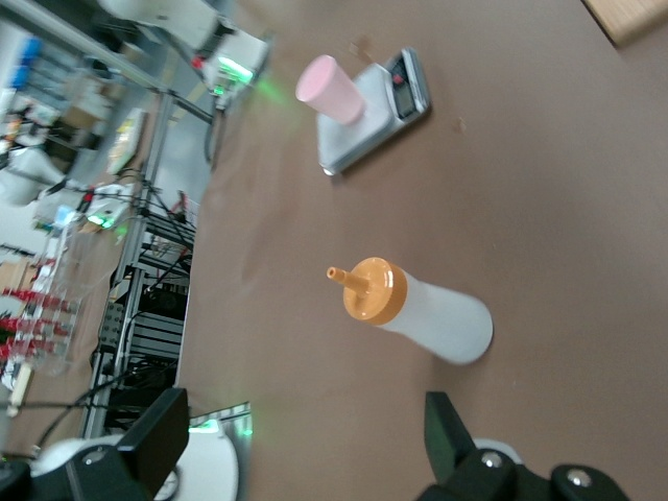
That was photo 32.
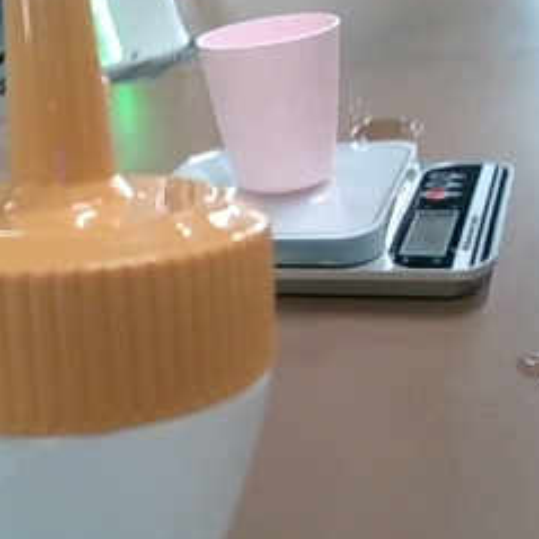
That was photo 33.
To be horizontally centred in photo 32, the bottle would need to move left.
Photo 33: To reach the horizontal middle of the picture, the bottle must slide right.
